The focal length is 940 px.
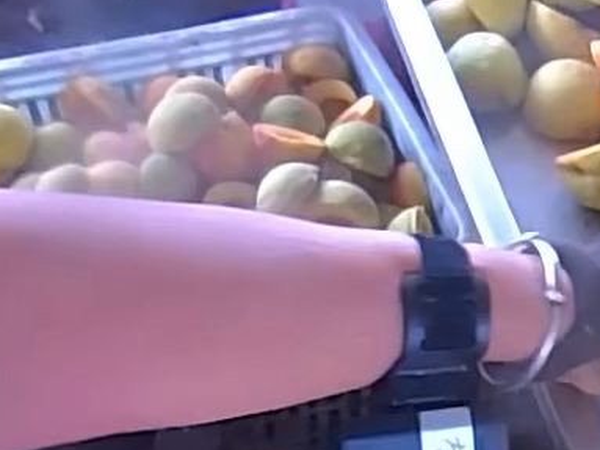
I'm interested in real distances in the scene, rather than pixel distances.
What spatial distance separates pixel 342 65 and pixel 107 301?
612 mm

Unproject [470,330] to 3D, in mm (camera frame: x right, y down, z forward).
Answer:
(68, 41, 363)

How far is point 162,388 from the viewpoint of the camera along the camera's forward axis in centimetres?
33.5

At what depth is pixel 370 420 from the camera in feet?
1.21

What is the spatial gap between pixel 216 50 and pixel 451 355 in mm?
610

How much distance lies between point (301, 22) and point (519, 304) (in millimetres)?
590

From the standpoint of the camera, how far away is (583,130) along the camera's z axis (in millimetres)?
580

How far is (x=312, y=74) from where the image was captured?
90.8 cm

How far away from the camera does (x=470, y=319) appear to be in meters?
0.36

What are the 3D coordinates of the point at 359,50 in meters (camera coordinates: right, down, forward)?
(0.058, -0.163, 0.878)

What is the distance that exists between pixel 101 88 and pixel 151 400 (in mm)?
601

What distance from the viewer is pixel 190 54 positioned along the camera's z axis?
90.9 cm

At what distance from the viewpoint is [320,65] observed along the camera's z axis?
905mm

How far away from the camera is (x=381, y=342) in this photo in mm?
356

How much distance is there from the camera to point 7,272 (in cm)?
31.6

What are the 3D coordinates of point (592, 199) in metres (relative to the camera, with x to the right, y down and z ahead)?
(0.175, -0.015, 0.541)
